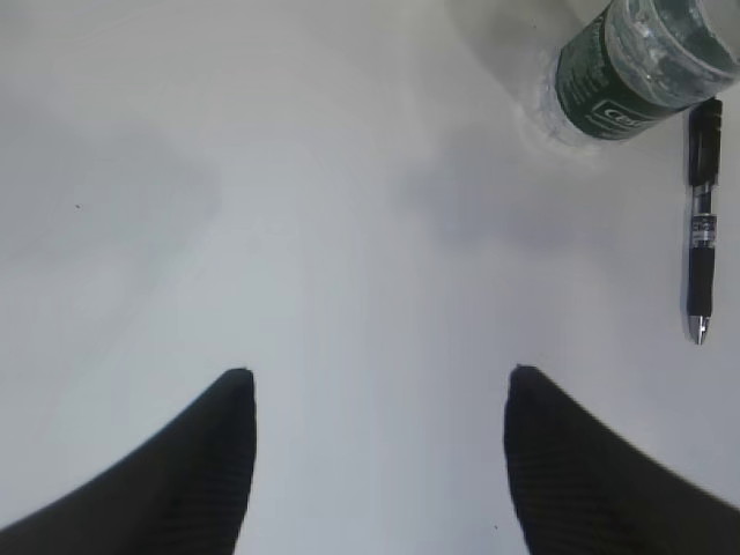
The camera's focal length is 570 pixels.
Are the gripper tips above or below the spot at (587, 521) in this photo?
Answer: In the photo, the gripper tips are above the spot at (587, 521).
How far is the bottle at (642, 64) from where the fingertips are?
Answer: It measures 191 millimeters.
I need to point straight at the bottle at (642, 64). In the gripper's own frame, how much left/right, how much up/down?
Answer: The gripper should go 107 millimeters right and 63 millimeters up.
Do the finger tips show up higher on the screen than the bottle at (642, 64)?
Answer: No.
